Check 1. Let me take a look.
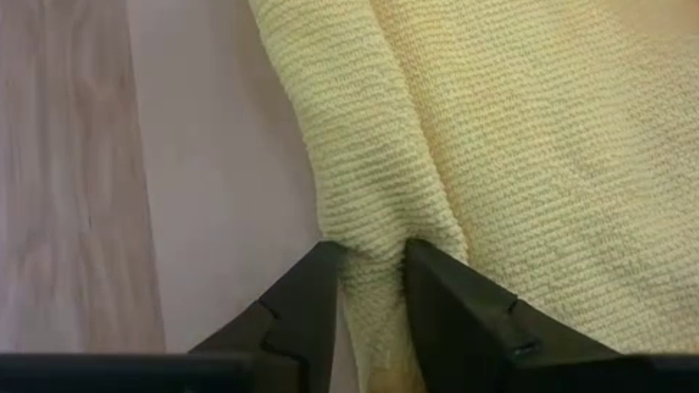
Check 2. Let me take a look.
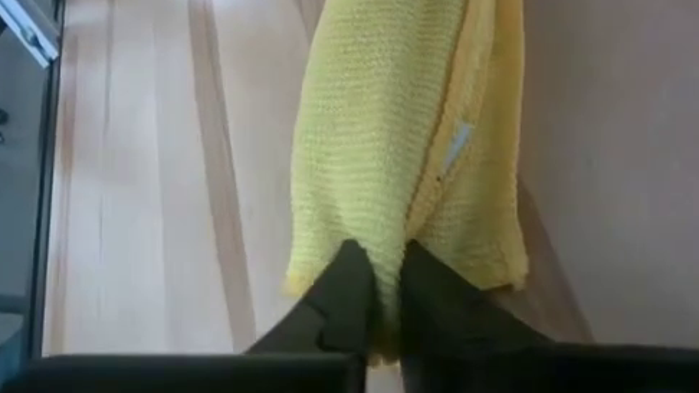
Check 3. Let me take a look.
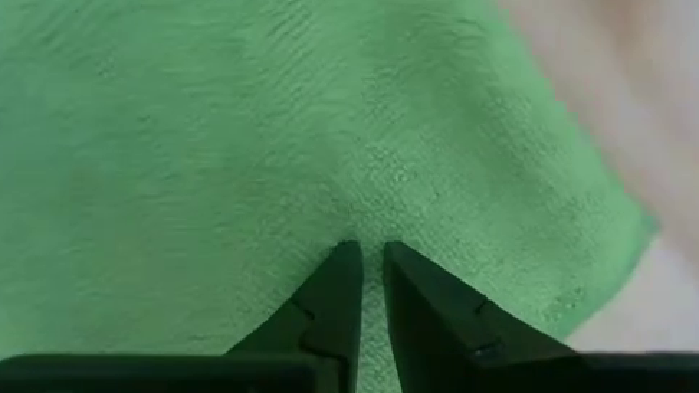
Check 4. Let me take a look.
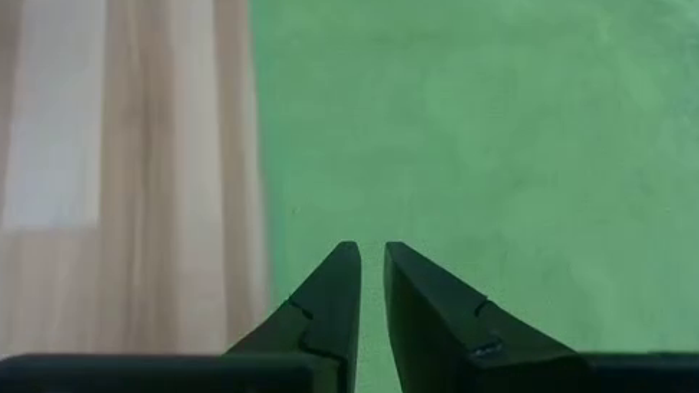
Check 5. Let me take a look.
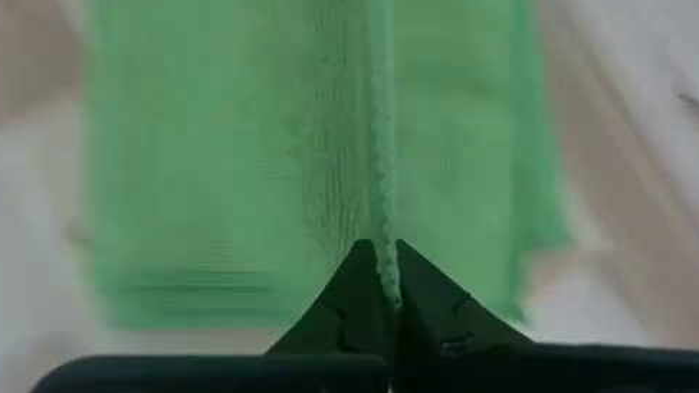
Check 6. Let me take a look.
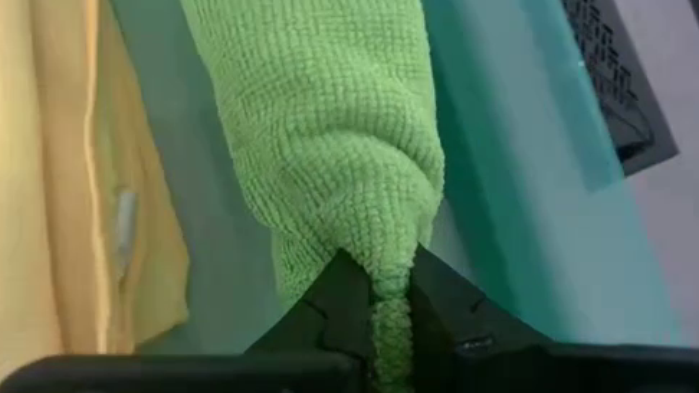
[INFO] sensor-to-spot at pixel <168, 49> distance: 0.150 m.
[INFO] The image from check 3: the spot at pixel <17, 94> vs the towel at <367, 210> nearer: The spot at pixel <17, 94>.
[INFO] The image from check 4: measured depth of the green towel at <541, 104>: 0.192 m.
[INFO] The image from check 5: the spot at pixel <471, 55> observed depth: 0.175 m.
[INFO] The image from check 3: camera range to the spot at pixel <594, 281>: 0.124 m.
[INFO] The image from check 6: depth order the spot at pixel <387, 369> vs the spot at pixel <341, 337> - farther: The spot at pixel <387, 369>.
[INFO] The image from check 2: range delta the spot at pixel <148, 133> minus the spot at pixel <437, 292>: 0.116 m.
